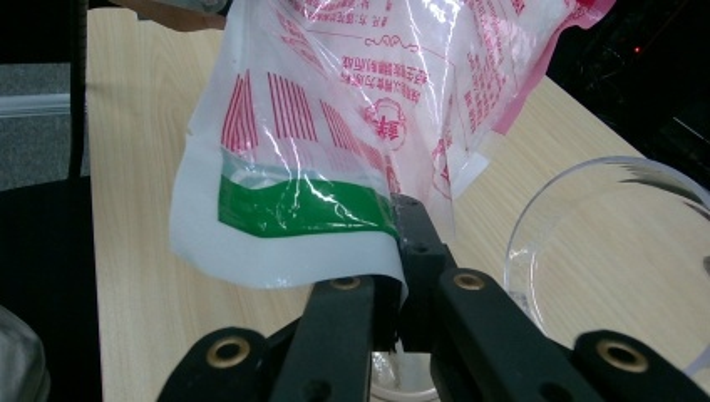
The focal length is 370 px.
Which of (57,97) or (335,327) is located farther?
(57,97)

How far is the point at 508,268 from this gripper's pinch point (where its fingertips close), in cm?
8.1

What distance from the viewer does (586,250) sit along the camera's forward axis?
1.100ft

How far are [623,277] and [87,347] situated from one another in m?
0.467

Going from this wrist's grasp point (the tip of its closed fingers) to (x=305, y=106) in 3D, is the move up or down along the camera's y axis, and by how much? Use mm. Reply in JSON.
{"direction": "up", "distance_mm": 31}

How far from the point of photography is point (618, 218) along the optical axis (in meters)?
0.375

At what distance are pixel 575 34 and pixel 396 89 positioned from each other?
62.85 inches

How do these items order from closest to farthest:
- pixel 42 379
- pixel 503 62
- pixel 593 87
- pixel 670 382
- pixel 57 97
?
1. pixel 670 382
2. pixel 503 62
3. pixel 42 379
4. pixel 57 97
5. pixel 593 87

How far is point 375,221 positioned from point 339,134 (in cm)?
2.7

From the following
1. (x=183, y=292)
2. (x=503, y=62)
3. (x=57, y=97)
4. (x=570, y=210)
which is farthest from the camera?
(x=57, y=97)

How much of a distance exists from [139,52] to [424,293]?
17.20 inches

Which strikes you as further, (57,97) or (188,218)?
(57,97)

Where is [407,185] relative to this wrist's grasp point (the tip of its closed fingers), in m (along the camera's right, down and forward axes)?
(0.011, -0.012, 0.026)

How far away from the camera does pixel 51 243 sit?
34.6 cm

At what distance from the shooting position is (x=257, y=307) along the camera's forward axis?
24.0 centimetres

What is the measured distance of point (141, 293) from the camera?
0.232m

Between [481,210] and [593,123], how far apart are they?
0.284 meters

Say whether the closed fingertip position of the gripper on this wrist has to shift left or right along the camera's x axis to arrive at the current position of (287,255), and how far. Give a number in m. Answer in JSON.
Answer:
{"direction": "left", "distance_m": 0.023}

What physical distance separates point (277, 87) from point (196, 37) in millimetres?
414

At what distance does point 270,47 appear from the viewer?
9.8 cm

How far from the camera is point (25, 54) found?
47.17 inches

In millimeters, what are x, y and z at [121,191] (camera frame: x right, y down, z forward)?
(-178, -7, 277)

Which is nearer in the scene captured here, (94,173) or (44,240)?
(94,173)

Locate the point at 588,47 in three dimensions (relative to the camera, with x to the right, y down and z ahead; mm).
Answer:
(952, -622, 1468)

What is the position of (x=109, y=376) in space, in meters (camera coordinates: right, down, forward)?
(-0.135, 0.097, 0.199)

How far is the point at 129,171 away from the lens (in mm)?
290

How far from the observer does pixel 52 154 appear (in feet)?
3.503
